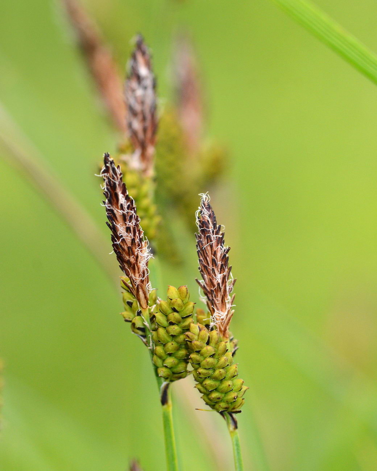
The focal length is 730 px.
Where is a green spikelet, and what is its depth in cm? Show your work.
Location: (141, 197)
Edge pixels: (123, 144), (155, 237)
Apparent span = √((155 − 123)² + (237 − 144)²) = 98 px
Real span ≈ 1.4 cm
Depth = focal length × real span ÷ apparent span = 730 × 1.4 ÷ 98 = 10.4 cm
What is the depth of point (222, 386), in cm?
8.1
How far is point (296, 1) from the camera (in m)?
0.088
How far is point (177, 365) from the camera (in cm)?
8.1
